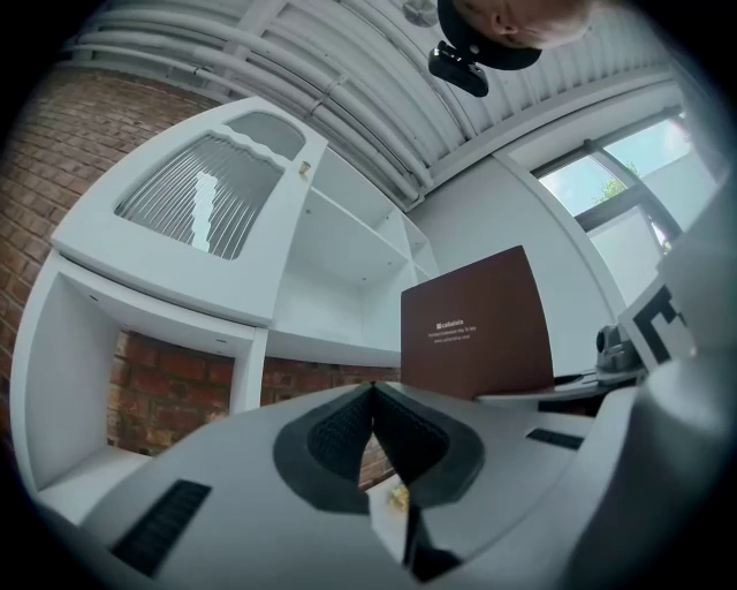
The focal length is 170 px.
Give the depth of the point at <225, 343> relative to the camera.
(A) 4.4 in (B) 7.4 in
(B) 7.4 in
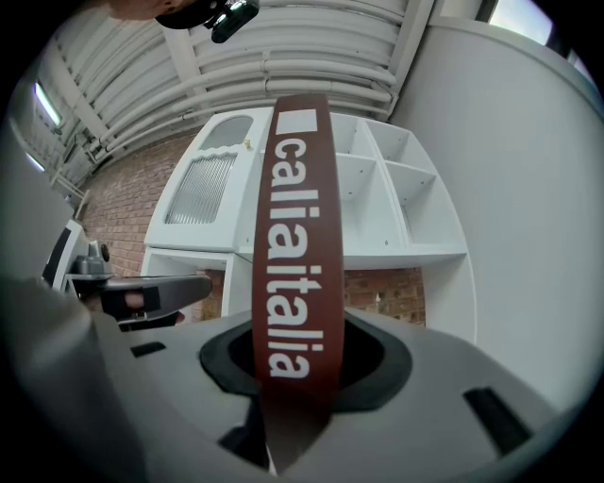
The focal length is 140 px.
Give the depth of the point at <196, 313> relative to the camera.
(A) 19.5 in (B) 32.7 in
(A) 19.5 in
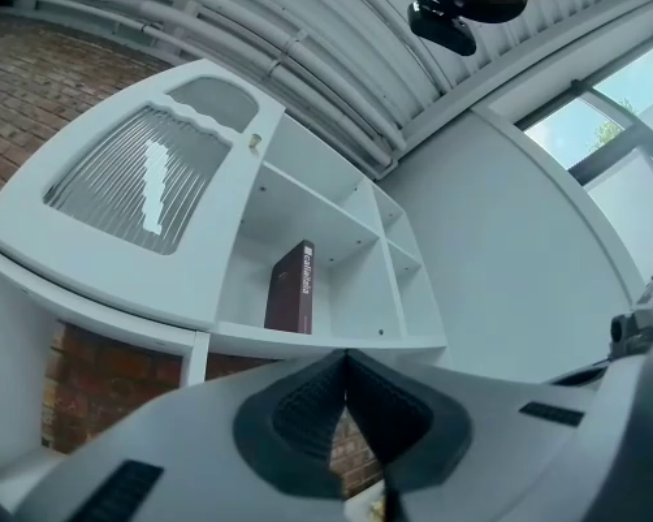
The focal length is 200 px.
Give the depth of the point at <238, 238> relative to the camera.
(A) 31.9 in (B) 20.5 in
(B) 20.5 in
